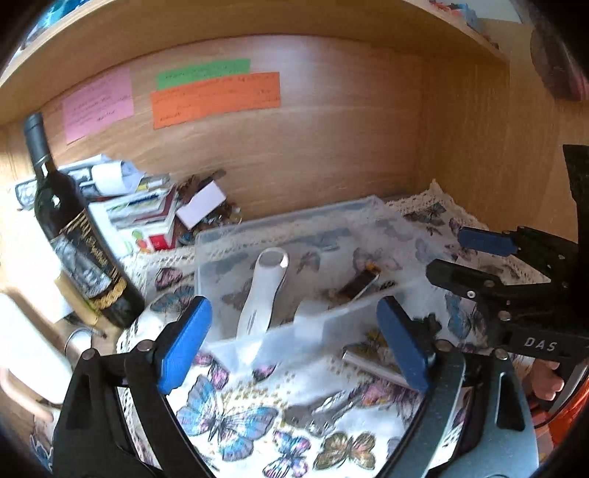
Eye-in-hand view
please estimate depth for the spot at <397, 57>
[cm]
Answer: about 30.1 cm
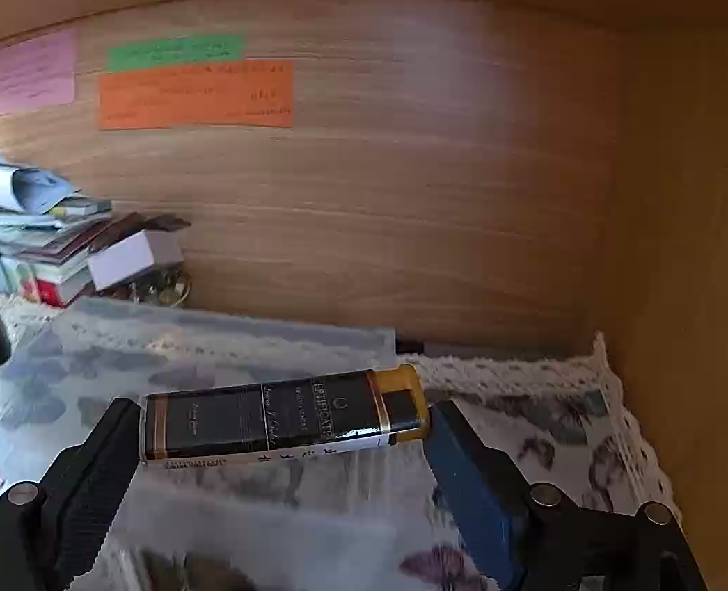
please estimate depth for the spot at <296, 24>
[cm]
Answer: about 31.6 cm
